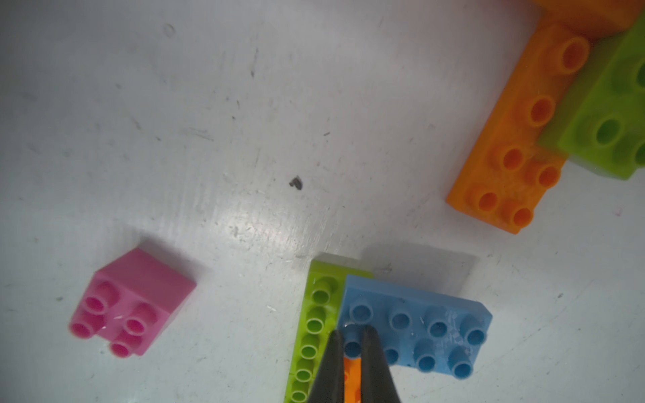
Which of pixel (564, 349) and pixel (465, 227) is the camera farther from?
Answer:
The more distant is pixel (564, 349).
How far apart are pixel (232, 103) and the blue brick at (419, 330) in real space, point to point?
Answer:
It comes to 4.4 inches.
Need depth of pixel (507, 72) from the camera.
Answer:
I'd say 3.4 inches.
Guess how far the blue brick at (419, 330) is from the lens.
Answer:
I'd estimate 3.6 inches.
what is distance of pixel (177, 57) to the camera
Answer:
It's roughly 3.2 inches from the lens.
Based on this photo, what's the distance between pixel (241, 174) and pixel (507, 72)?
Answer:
Around 4.3 inches, point to point.
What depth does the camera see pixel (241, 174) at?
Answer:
Maybe 3.7 inches.
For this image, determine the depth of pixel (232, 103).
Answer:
Its depth is about 3.4 inches.
